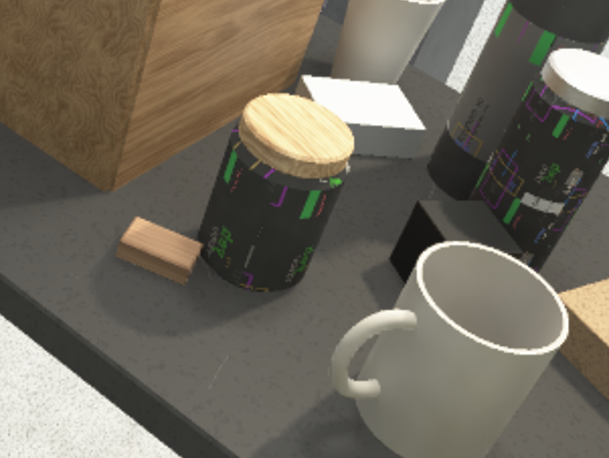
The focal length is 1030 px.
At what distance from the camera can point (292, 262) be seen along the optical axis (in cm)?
63.8

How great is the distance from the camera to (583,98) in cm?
66.7

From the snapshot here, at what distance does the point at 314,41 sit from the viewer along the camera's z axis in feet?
3.115

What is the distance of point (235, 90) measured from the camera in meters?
0.773

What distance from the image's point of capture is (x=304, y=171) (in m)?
0.594

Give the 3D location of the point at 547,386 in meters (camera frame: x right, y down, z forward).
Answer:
(0.153, 0.100, 0.673)

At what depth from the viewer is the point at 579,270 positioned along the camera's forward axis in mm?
790

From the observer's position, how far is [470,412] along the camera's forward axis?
1.826 ft

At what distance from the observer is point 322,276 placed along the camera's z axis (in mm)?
686

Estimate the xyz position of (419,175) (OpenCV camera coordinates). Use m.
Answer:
(0.090, -0.042, 0.825)

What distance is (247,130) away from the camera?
1.964 feet
